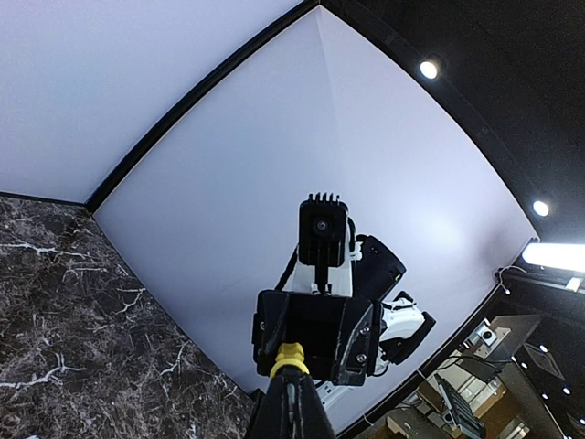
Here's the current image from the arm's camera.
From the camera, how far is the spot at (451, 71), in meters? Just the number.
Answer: 1.964
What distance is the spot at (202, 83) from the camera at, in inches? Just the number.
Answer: 32.4
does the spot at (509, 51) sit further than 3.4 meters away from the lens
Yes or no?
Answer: No.
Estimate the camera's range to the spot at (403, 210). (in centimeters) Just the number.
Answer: 79.0
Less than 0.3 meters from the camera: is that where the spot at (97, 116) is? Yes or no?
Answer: No.
